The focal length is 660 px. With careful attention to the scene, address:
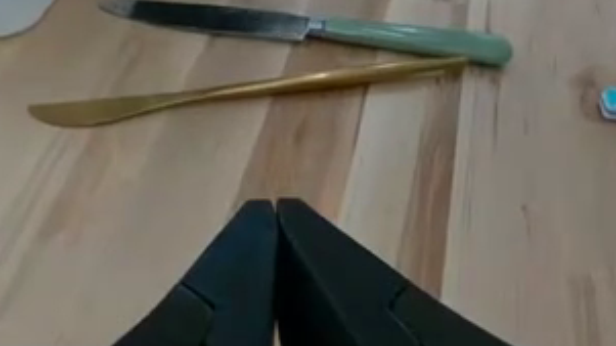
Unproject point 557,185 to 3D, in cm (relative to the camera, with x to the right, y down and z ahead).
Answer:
(10.4, 0.5, 29.8)

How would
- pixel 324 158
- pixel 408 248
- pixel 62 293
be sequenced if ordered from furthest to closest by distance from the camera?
pixel 324 158 → pixel 408 248 → pixel 62 293

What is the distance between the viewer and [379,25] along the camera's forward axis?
1.142 ft

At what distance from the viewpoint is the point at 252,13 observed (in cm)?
34.9

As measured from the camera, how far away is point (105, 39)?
1.066 ft

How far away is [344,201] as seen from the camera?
0.915 feet

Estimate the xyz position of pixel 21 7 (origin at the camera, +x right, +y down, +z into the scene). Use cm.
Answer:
(-14.4, -8.3, 31.2)

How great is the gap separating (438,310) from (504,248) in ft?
0.693

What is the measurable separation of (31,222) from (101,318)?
0.052 metres

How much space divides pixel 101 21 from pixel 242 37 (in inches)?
2.96

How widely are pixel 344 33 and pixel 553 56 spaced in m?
0.108

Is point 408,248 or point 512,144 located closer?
point 408,248

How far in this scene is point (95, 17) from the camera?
1.102 ft

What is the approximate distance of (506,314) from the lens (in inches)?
10.08

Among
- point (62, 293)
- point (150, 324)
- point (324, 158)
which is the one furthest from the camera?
point (324, 158)

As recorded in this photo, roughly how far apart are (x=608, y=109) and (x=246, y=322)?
298 millimetres

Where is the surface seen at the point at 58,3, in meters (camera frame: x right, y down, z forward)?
(-0.135, -0.092, 0.340)

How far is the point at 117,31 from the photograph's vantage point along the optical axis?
331 millimetres

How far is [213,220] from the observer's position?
265mm

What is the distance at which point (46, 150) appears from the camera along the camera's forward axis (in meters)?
0.276

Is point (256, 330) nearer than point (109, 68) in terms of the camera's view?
Yes

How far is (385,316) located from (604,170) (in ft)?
0.872

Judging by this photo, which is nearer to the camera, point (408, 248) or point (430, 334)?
point (430, 334)
